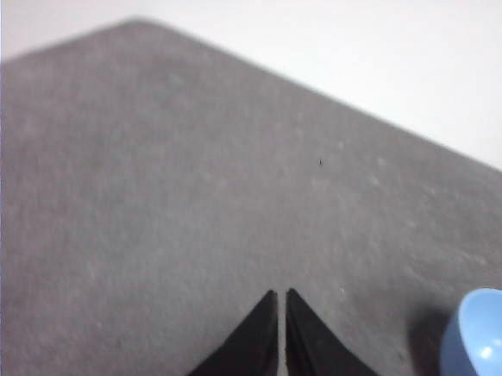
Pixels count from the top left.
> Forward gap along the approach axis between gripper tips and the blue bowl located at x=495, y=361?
~0.128 m.
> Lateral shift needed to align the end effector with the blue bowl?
Right by 0.156 m.
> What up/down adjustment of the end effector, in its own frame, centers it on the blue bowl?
Down by 0.138 m.
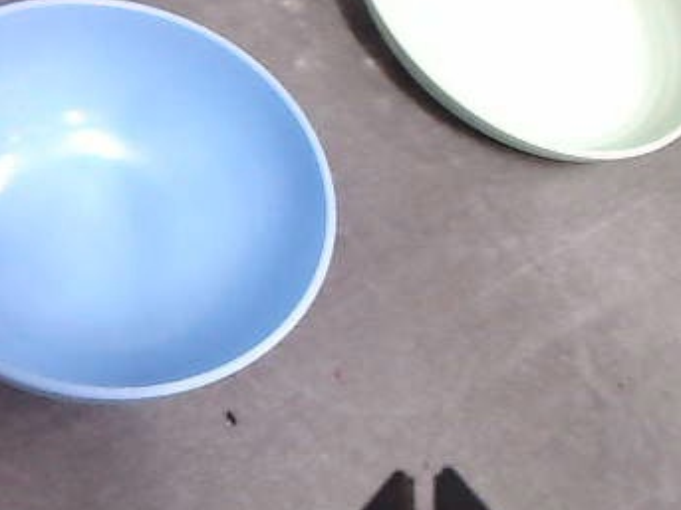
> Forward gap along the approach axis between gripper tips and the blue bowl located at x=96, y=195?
~0.200 m.
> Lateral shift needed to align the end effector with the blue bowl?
Left by 0.116 m.
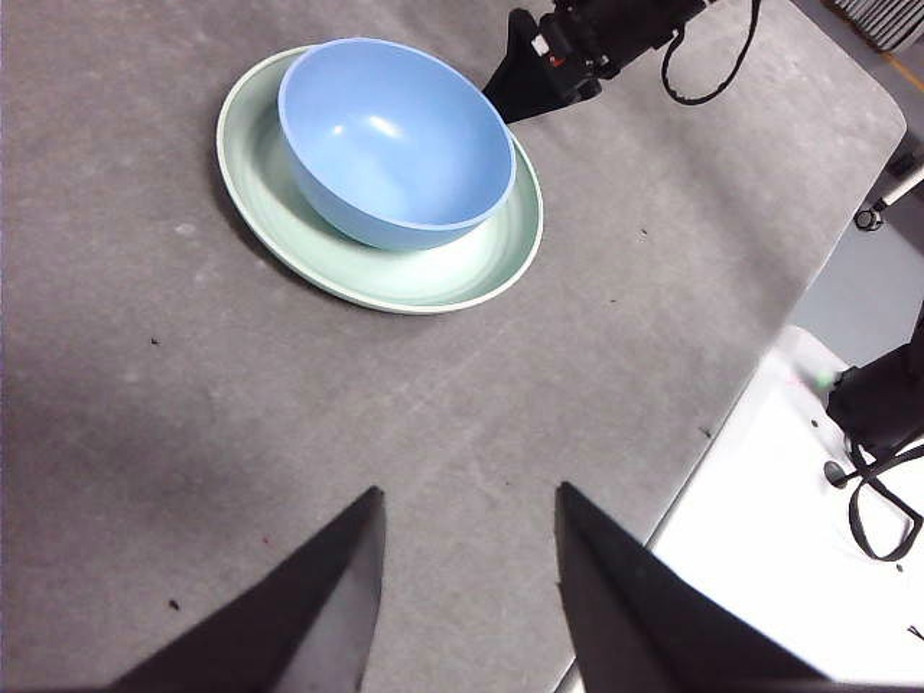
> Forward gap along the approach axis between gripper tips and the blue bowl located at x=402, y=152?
~0.340 m.
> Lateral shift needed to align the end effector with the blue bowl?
Left by 0.047 m.
